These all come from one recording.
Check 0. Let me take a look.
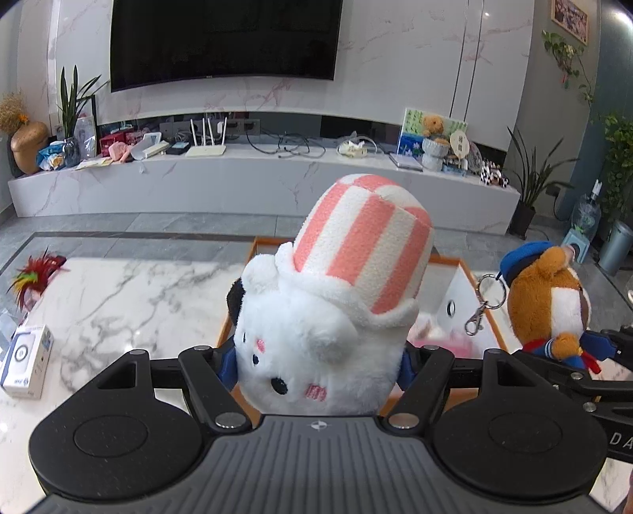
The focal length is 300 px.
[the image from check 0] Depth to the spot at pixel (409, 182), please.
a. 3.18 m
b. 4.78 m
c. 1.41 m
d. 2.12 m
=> c. 1.41 m
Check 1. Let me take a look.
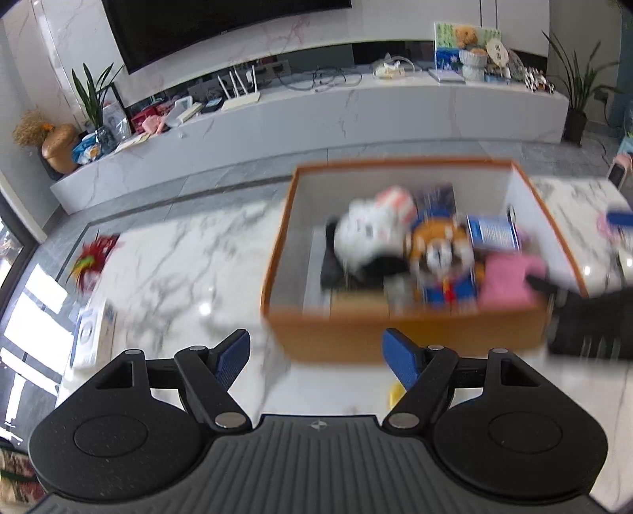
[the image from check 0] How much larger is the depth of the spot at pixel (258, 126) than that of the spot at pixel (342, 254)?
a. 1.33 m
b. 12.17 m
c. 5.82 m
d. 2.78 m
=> a. 1.33 m
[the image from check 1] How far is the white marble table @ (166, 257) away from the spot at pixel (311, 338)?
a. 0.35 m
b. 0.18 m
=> a. 0.35 m
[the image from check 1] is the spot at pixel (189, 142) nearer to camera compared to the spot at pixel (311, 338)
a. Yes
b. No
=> b. No
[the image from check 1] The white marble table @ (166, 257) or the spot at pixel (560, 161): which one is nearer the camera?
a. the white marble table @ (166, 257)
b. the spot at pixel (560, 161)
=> a. the white marble table @ (166, 257)
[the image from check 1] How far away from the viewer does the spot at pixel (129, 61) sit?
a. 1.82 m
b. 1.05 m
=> b. 1.05 m
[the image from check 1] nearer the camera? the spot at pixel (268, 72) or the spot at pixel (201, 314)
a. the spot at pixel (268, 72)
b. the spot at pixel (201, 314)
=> b. the spot at pixel (201, 314)
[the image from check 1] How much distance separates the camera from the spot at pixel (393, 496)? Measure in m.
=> 0.04 m
